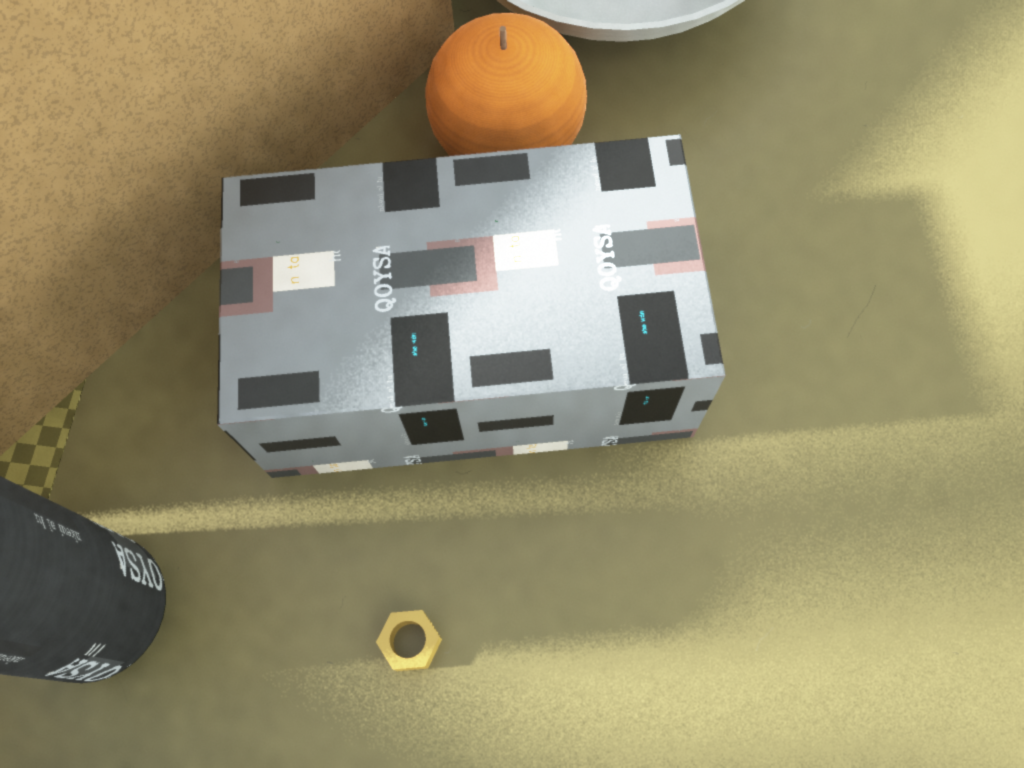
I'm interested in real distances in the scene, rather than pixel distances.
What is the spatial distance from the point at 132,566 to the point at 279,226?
125mm

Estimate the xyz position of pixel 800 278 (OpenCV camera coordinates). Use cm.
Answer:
(11.8, -4.3, 38.5)

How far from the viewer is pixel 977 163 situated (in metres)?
0.402

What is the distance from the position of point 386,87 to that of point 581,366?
0.596 feet

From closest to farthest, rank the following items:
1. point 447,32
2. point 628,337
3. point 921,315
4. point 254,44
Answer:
point 628,337
point 254,44
point 921,315
point 447,32

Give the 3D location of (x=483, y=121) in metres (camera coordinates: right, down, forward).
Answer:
(-0.011, -0.100, 0.357)

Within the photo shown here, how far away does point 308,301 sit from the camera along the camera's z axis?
31.2 cm

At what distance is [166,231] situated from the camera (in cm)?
35.8

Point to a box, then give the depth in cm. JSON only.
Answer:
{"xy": [464, 307], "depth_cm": 31.0}

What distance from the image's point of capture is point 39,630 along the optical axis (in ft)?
0.868

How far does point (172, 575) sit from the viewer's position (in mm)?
349

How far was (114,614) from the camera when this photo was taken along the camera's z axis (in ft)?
0.991

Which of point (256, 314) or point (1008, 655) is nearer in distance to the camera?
point (256, 314)

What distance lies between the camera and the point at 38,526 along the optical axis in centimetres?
25.7

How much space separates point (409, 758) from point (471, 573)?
0.218ft

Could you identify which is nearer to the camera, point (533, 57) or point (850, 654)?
point (850, 654)

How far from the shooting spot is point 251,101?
0.348m

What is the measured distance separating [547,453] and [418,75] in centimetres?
18.5
